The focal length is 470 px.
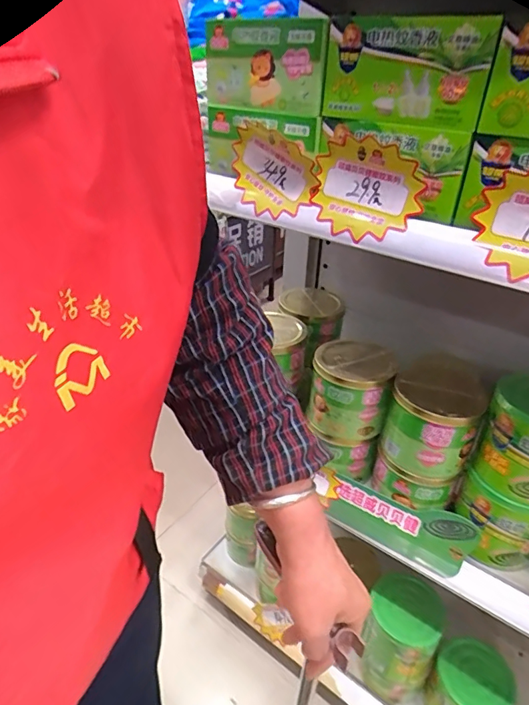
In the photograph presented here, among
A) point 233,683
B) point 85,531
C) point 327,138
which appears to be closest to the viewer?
point 85,531

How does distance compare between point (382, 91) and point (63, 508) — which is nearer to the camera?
point (63, 508)

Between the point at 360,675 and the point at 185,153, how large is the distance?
109.0cm

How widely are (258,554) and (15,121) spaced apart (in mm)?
1055

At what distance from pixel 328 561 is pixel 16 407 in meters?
0.309

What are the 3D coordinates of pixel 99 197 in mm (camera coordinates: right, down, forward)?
(-69, -64, 196)

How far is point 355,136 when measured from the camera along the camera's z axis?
1.880ft

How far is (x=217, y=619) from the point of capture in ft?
3.908

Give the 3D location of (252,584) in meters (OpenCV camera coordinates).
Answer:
(-0.028, 0.548, 1.110)

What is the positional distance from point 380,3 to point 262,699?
4.410 ft

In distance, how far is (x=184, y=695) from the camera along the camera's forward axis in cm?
106.1

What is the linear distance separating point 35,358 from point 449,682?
0.990 m

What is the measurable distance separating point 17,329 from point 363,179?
19.97 inches

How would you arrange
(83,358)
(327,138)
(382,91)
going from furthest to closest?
(327,138), (382,91), (83,358)

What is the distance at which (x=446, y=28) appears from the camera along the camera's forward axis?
0.484 metres

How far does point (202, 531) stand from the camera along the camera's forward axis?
1.374m

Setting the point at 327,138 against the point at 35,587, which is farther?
the point at 327,138

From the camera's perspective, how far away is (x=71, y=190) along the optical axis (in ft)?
0.603

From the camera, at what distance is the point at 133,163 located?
204mm

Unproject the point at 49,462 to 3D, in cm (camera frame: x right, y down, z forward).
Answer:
(-8.7, 4.5, 18.9)

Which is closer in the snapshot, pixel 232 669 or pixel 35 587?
pixel 35 587

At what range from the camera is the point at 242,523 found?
107.5 cm

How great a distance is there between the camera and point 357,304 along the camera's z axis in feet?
3.677
